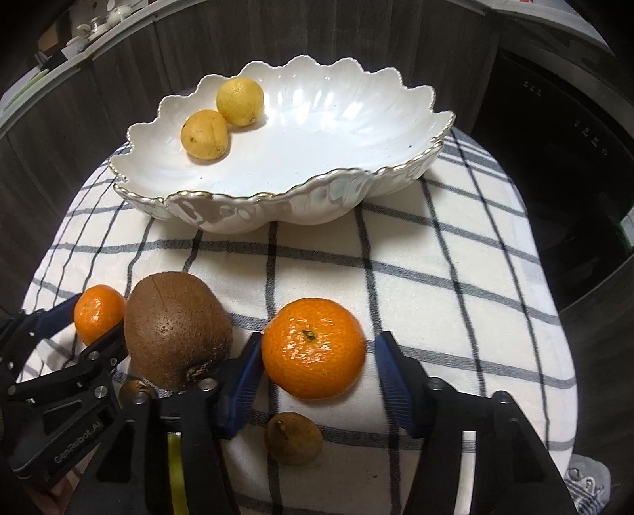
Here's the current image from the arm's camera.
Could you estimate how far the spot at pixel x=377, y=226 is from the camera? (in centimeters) Around 16.8 cm.
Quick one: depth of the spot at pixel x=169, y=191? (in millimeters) 167 mm, roughly.
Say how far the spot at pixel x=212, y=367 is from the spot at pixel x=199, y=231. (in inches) Looks like 4.4 in.
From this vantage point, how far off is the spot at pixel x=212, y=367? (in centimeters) It's about 9.5 cm away.
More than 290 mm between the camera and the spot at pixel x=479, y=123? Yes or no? Yes
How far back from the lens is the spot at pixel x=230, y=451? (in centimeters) Looks like 9.4 cm.
